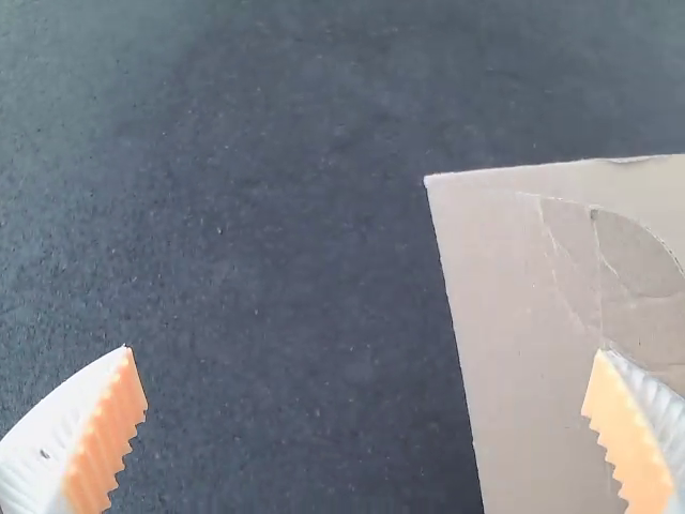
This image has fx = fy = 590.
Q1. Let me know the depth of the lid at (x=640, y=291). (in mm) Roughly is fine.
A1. about 187 millimetres

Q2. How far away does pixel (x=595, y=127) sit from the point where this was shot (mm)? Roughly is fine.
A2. about 368 millimetres

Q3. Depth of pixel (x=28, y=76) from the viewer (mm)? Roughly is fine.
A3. about 330 millimetres

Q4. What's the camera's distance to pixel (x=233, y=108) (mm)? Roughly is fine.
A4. about 333 millimetres

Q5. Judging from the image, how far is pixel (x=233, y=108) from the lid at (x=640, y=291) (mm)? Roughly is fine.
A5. about 251 millimetres

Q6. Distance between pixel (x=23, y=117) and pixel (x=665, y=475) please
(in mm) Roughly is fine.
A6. about 387 millimetres

